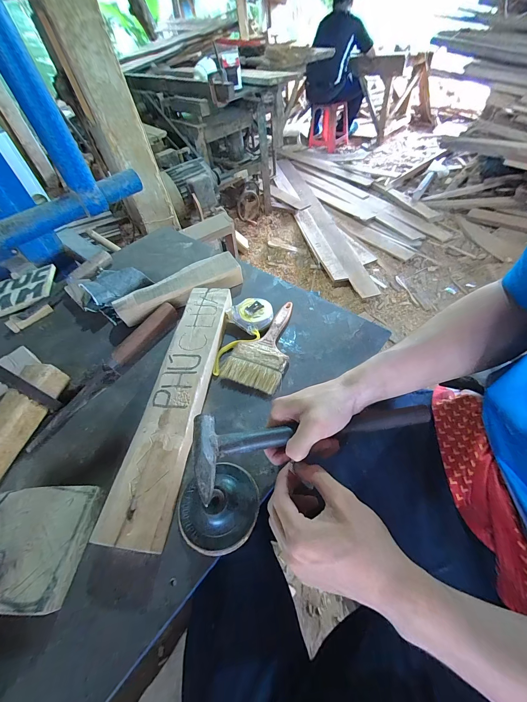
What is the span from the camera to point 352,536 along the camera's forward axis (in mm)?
232

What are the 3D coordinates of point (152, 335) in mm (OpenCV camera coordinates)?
(-193, -27, 491)

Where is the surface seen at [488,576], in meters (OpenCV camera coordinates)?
(0.212, 0.212, 0.266)

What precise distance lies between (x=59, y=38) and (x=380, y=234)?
1.783 m

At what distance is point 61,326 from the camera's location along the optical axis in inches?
21.34

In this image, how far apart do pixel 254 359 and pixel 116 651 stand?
340 millimetres

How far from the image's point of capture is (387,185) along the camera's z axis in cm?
230.8

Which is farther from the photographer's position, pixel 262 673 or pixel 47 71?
pixel 47 71

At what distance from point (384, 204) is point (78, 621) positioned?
100.77 inches

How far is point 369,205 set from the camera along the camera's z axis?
214.3cm

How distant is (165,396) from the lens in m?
0.386

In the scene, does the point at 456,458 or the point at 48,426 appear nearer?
the point at 456,458

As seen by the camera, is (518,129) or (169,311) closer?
(169,311)

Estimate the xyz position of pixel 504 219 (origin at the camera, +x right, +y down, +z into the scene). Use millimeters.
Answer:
(1525, -831, 1788)

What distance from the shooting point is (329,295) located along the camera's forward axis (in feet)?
5.419

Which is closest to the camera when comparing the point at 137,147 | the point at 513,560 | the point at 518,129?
the point at 513,560

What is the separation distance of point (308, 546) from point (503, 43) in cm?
276.7

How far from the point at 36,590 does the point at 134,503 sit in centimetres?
11.0

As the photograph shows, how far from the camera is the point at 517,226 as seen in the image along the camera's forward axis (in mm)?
1741

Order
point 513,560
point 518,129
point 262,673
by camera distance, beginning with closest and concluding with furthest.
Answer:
point 513,560 < point 262,673 < point 518,129

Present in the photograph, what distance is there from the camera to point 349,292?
1634 millimetres

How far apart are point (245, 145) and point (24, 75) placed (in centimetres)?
207.7

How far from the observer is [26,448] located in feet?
1.254
